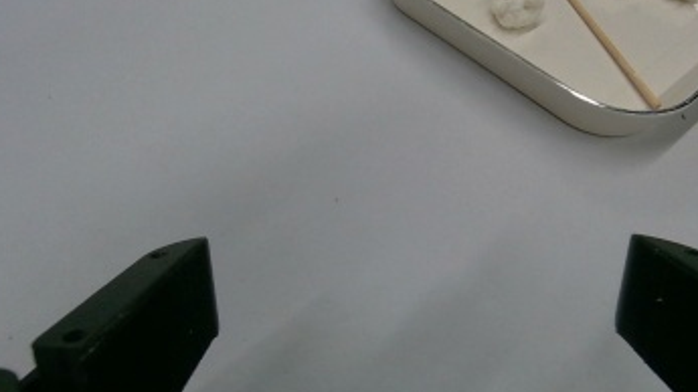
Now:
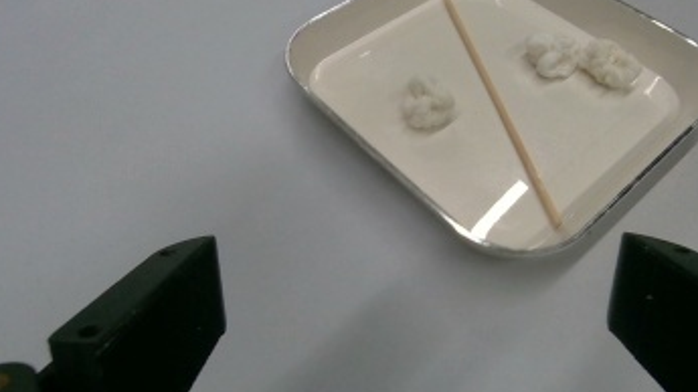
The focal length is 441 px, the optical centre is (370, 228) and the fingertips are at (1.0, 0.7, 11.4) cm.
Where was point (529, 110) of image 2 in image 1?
[611, 18]
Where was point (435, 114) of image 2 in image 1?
[527, 13]
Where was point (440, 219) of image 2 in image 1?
[545, 97]
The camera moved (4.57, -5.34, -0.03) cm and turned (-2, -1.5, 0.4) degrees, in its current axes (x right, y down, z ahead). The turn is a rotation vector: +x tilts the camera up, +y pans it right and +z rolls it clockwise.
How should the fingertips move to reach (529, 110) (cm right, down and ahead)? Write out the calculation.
In image 1: (611, 18)
Lens distortion: small
Corrected for the turn = (611, 18) rotated by (2, 1.5, -0.4) degrees = (629, -6)
Parallax in y = -6 − 110 = -116 px
Pixels from centre = -6 − 228 = -234 px
Depth = (focal length × move down − pixels from centre × move ahead) ÷ parallax = (441 × (-5.34) − (-234) × (-0.03)) ÷ (-116) = (-2354.94 − 7.02) ÷ (-116) = -2361.96 ÷ (-116) = 20.4 cm
Right of the camera = (x − centre x) × depth ÷ focal length = (529 − 370) × 20.4 ÷ 441 = 7.4 cm
Down from the camera = (y − centre y) × depth ÷ focal length = (110 − 228) × 20.4 ÷ 441 = -5.5 cm
Offset = (right, down, depth) − fingertips = (7.4, -5.5, 20.4) − (1.0, 0.7, 11.4) = (6.4, -6.2, 9.0) cm
Is that point where the fingertips would close? no
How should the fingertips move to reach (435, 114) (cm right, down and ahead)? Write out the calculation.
In image 1: (527, 13)
Lens distortion: small
Corrected for the turn = (527, 13) rotated by (2, 1.5, -0.4) degrees = (542, -10)
Parallax in y = -10 − 114 = -124 px
Pixels from centre = -10 − 228 = -238 px
Depth = (focal length × move down − pixels from centre × move ahead) ÷ parallax = (441 × (-5.34) − (-238) × (-0.03)) ÷ (-124) = (-2354.94 − 7.14) ÷ (-124) = -2362.08 ÷ (-124) = 19.0 cm
Right of the camera = (x − centre x) × depth ÷ focal length = (435 − 370) × 19.0 ÷ 441 = 2.8 cm
Down from the camera = (y − centre y) × depth ÷ focal length = (114 − 228) × 19.0 ÷ 441 = -4.9 cm
Offset = (right, down, depth) − fingertips = (2.8, -4.9, 19.0) − (1.0, 0.7, 11.4) = (1.8, -5.6, 7.6) cm
Is that point where the fingertips would close? no
